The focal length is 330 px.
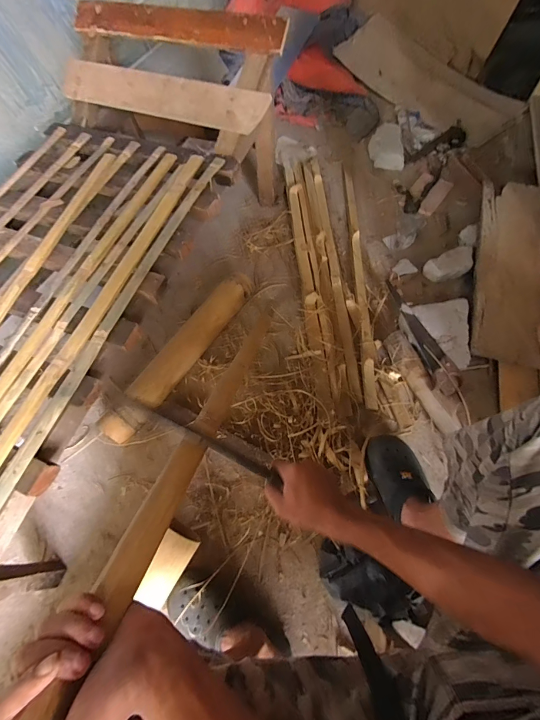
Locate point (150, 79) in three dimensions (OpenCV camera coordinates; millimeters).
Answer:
(-335, -788, 937)

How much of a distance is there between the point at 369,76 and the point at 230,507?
1990 mm

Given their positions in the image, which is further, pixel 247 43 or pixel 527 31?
pixel 527 31

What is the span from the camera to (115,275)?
0.73 meters

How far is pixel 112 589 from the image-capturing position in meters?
0.30

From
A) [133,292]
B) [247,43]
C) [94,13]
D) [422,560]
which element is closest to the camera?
[422,560]

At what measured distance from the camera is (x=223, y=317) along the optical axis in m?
1.01

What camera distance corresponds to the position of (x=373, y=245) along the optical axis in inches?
44.84

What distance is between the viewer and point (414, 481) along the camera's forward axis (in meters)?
0.74

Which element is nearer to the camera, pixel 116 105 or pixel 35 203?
pixel 35 203

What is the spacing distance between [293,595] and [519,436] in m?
0.57

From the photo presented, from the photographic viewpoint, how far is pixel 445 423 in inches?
32.28

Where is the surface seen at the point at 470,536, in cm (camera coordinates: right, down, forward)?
(29.0, 25.5, 48.2)

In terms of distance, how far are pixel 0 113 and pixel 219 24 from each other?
2.502ft

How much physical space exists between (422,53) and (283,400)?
1832mm

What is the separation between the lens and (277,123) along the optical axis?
1.49m

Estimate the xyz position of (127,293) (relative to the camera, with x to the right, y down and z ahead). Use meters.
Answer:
(-0.307, -0.144, 0.716)

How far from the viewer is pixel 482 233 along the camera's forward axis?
103.0 cm

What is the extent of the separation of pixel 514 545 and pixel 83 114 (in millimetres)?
1437

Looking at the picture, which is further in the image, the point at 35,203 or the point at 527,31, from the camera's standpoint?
the point at 527,31

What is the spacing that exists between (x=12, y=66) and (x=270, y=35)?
0.85m

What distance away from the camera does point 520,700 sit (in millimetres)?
342

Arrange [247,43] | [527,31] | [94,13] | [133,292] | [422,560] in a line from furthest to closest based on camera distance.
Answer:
1. [527,31]
2. [94,13]
3. [247,43]
4. [133,292]
5. [422,560]
